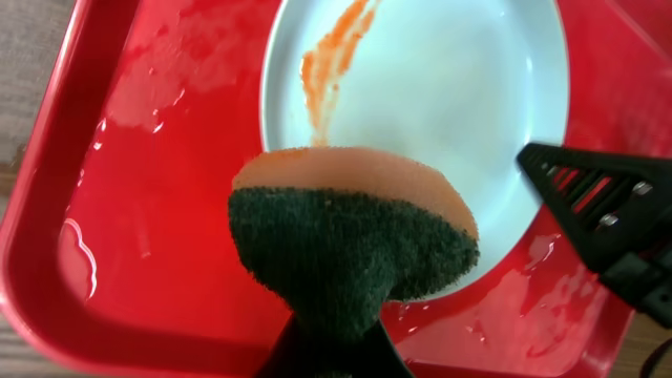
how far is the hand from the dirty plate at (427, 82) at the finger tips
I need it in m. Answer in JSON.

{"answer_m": 0.135}

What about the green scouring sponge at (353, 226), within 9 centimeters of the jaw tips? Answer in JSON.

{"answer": true}

